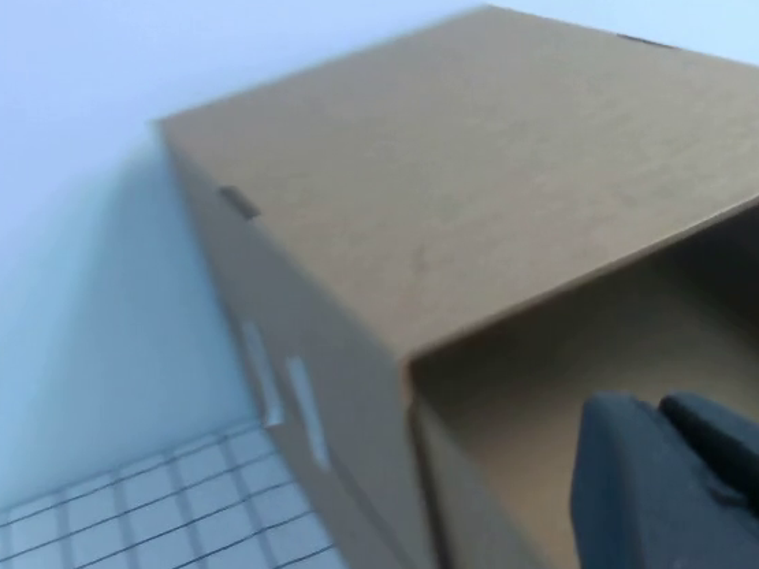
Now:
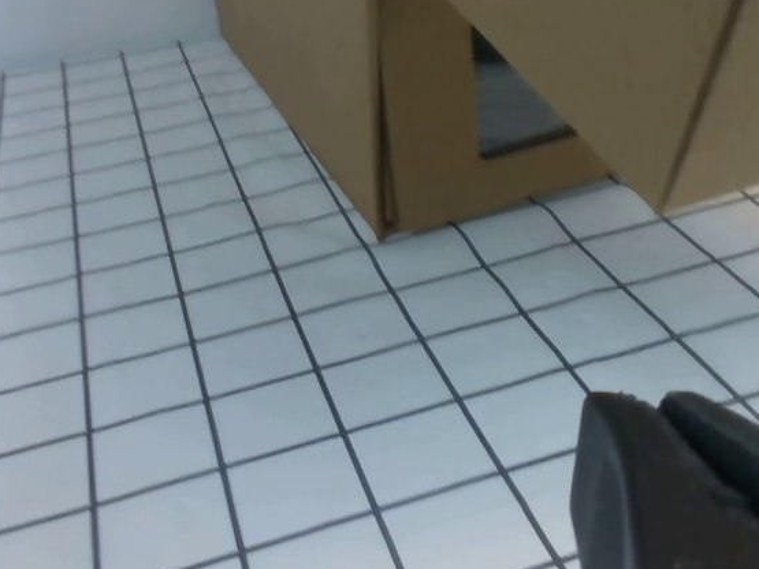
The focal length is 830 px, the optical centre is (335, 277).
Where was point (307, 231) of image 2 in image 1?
out of view
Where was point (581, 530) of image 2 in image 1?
on the gripper
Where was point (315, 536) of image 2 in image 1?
out of view
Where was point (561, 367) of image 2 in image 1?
out of view
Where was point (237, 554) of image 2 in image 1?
out of view
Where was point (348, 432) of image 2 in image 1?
out of view
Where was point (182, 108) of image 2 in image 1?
[242, 550]
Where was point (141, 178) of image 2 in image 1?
out of view
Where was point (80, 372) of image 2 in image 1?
out of view
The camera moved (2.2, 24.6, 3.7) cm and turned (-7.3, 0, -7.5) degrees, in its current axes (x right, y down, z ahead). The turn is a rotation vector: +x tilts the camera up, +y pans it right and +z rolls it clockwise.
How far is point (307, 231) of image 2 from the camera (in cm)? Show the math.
In image 1: out of view, so can't triangulate
Estimated depth ≈ 46.6 cm
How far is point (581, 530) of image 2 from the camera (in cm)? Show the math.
In image 1: it moves with the camera, so can't triangulate
Estimated depth ≈ 11.3 cm
